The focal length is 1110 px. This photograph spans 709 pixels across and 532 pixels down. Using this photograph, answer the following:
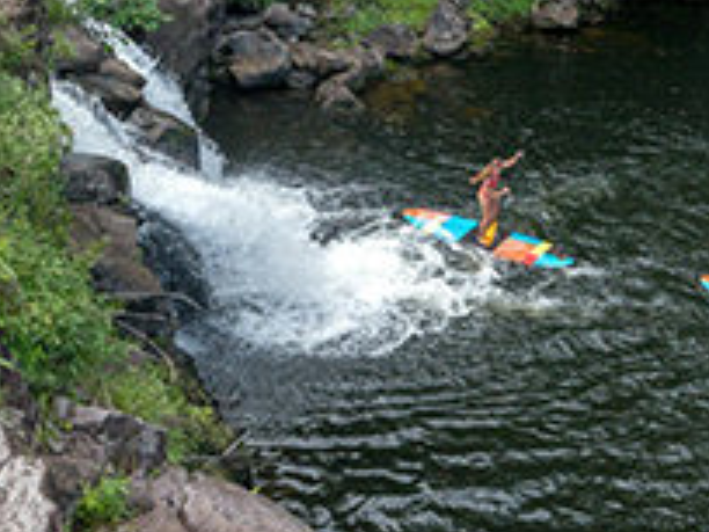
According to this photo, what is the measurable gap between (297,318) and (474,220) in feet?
13.0

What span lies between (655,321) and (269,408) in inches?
210

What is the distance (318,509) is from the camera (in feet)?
36.1

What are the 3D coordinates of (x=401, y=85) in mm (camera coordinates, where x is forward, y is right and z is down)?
(24396, 1105, -3961)

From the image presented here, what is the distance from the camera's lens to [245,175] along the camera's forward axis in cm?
1931

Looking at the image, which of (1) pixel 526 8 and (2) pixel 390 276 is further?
(1) pixel 526 8

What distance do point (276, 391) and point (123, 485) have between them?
17.2 feet

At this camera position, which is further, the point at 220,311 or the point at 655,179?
the point at 655,179

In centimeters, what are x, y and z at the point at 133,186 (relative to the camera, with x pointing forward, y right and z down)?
(1620, -295, -112)

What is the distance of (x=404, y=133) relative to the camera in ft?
70.3

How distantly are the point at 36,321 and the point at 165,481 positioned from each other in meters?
1.77

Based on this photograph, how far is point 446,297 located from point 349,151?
6.13 metres

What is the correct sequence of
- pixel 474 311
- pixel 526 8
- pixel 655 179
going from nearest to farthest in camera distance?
pixel 474 311, pixel 655 179, pixel 526 8

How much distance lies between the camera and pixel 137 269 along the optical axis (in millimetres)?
12900

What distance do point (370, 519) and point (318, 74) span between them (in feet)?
48.2

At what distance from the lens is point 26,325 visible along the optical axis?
360 inches

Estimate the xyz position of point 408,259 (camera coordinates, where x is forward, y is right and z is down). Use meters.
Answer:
(16.17, 0.83, -0.10)

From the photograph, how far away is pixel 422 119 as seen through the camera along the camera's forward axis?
22.2 m

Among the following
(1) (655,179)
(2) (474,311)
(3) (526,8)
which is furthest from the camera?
(3) (526,8)

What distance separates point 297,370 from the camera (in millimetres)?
13368

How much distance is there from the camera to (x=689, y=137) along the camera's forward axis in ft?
69.4

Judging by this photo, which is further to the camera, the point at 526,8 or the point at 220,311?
the point at 526,8

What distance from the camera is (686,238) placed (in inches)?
667
